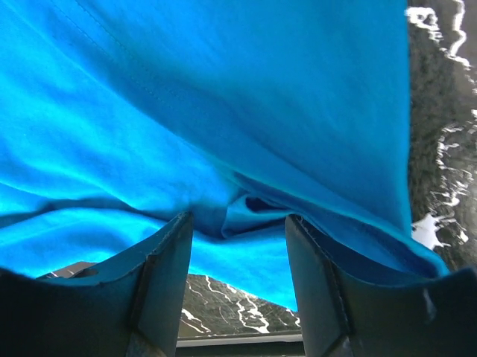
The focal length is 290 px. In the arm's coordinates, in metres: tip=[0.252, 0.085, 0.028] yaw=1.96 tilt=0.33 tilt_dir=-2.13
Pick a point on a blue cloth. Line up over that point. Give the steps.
Blue cloth: pixel (242, 113)
Spot straight below the gripper: (241, 208)
Gap right in the picture ≈ 0.000 m
Gap up in the picture ≈ 0.052 m
Picture right, in the arm's axes = (cos(yaw), sin(yaw)) = (cos(1.96), sin(1.96)) = (-0.379, 0.925)
Picture up, in the arm's axes = (-sin(yaw), cos(yaw)) = (-0.925, -0.379)
Move = gap right × picture right + gap up × picture up = 0.000 × (-0.379, 0.925) + 0.052 × (-0.925, -0.379) = (-0.048, -0.020) m
Goal = tip + move = (0.252, 0.085) + (-0.048, -0.020) = (0.204, 0.065) m
Length of the move = √((-0.048)² + (-0.020)²) = 0.052 m
Lined up before moving (within 0.02 m)? 0.052 ≥ 0.02, so no
